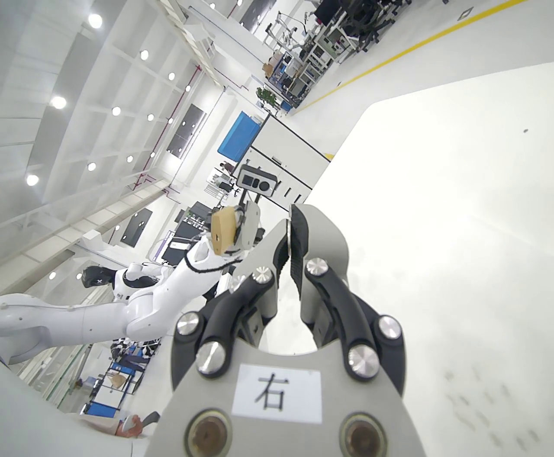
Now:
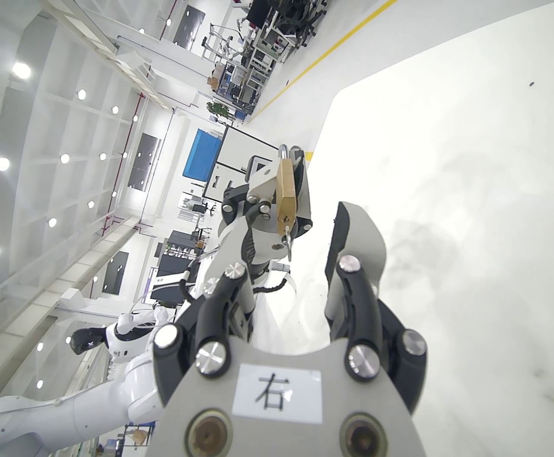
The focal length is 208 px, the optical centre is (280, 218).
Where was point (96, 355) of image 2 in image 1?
[102, 294]
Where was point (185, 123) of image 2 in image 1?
[233, 103]
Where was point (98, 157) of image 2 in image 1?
[146, 117]
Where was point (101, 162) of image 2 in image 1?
[148, 123]
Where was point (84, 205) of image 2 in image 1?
[123, 158]
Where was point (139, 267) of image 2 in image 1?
[158, 227]
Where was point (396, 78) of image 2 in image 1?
[419, 102]
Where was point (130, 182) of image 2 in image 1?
[169, 147]
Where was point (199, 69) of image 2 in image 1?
[258, 54]
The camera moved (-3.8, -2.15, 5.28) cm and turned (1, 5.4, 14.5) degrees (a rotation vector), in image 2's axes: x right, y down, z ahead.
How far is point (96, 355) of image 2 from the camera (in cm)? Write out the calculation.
Same point in image 1: (102, 294)
Lens distortion: too large to triangulate
Depth ≈ 413.7 cm
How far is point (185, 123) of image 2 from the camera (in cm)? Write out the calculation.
Same point in image 1: (233, 103)
Lens distortion: small
With the camera's turn undone = (233, 103) rotated by (-1, -5.4, -14.5) degrees = (185, 122)
Parallax in y = 122 - 123 = -1 px, too small to triangulate
Depth ≈ 570.4 cm
